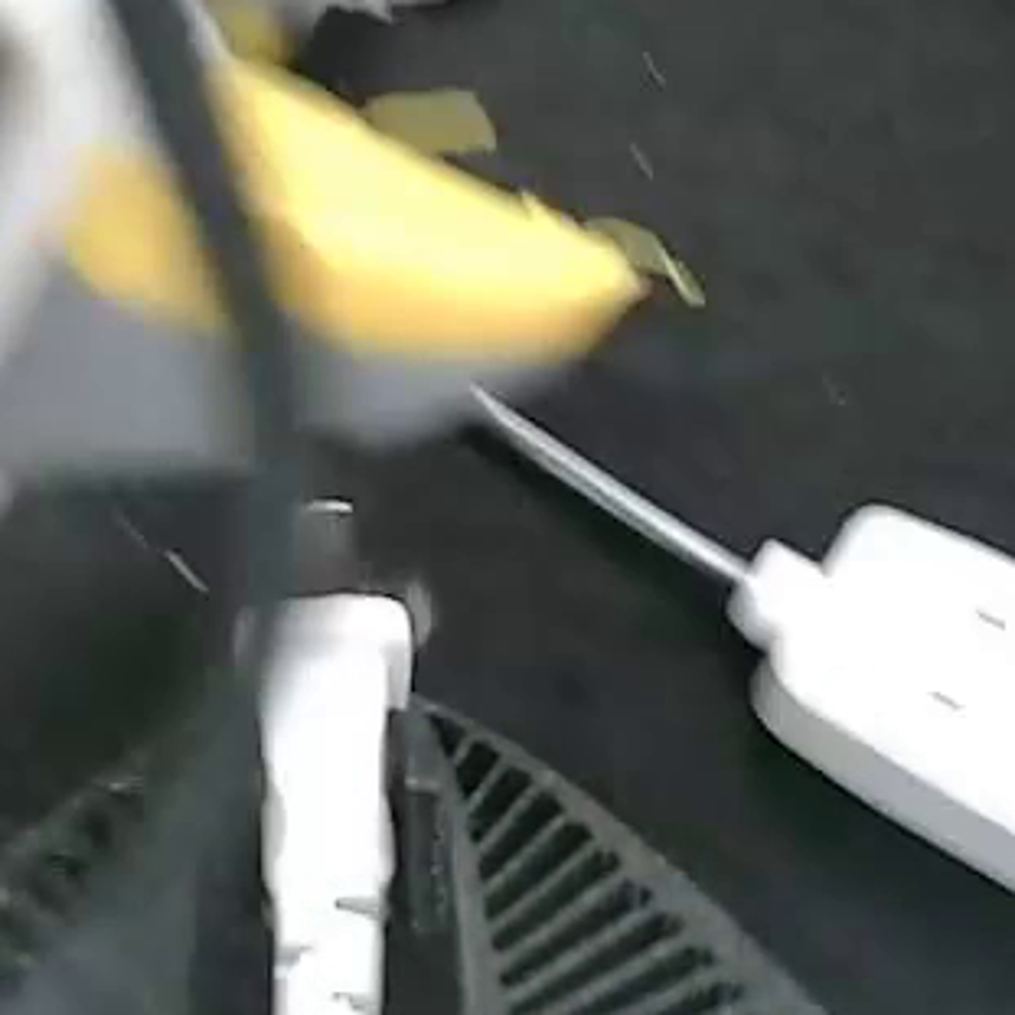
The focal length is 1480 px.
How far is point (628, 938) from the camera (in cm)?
9.9
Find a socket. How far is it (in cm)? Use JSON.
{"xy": [1013, 709], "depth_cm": 16.6}
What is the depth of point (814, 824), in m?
0.180
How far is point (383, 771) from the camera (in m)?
0.125
